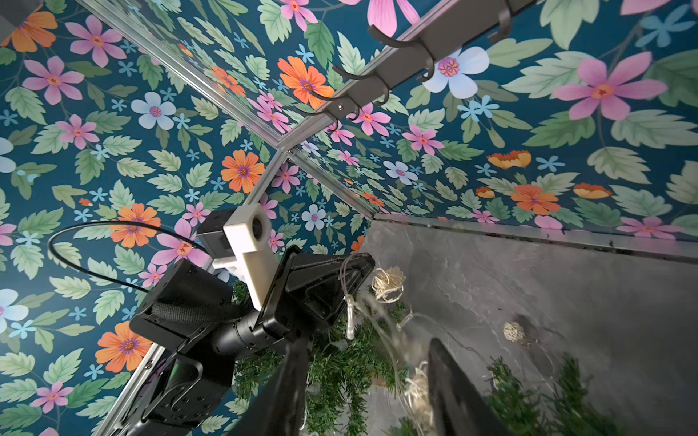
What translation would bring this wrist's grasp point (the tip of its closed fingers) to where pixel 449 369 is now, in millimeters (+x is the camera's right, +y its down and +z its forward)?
(26, -6, -20)

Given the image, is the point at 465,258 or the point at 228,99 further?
the point at 228,99

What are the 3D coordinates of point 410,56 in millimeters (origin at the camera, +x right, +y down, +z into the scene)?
(50, -146, 245)

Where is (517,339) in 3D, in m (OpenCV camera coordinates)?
(0.257, 0.196, 0.402)

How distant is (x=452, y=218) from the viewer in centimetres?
62.8

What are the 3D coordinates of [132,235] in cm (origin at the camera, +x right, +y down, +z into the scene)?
(-58.2, 5.6, 62.1)

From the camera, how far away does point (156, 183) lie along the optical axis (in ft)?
2.097

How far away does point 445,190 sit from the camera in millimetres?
531

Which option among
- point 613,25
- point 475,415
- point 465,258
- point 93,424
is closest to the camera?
point 475,415

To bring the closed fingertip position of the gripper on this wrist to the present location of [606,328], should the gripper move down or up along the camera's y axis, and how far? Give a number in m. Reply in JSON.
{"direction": "down", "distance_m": 0.099}

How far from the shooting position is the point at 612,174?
0.294m

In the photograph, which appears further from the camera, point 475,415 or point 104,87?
point 104,87

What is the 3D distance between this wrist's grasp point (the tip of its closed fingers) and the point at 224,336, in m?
0.216

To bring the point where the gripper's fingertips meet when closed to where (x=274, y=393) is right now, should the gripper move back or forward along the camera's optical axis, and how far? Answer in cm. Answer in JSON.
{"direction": "back", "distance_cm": 2.1}

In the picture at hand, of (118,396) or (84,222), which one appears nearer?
(84,222)

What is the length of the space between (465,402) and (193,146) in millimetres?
811

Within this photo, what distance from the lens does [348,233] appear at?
3.077ft

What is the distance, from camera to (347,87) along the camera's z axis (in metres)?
0.353

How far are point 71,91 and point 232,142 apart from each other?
1.083 feet

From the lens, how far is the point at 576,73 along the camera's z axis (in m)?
0.227

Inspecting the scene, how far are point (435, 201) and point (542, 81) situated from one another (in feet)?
1.195

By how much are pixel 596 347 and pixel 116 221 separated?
977 mm

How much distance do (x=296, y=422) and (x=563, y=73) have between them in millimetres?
323

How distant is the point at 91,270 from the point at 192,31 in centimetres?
56.9

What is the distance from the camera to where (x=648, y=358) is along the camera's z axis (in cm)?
29.6

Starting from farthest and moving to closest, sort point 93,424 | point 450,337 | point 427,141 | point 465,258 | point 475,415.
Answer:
point 93,424
point 465,258
point 450,337
point 427,141
point 475,415

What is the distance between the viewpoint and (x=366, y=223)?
97.0 cm
